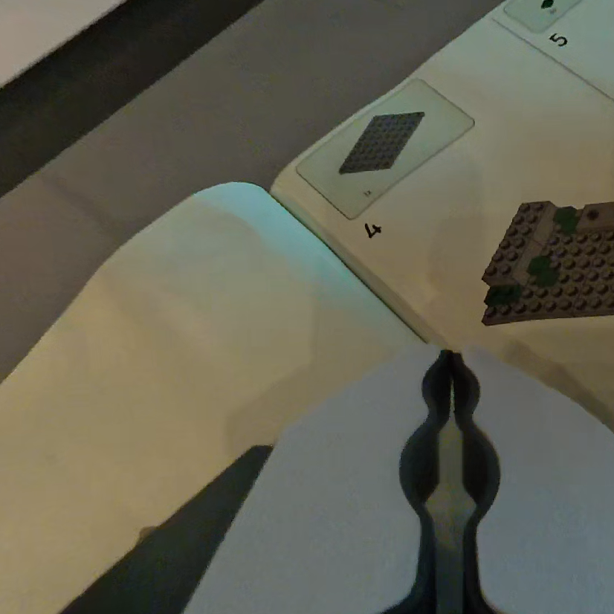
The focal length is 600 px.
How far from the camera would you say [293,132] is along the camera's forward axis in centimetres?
22.8

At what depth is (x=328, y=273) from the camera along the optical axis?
18.3 cm

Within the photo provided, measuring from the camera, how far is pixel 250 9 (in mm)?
264

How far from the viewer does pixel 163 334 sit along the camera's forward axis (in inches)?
7.07

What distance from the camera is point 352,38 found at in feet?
0.786

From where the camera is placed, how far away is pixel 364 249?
191 millimetres

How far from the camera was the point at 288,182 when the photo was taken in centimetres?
21.2
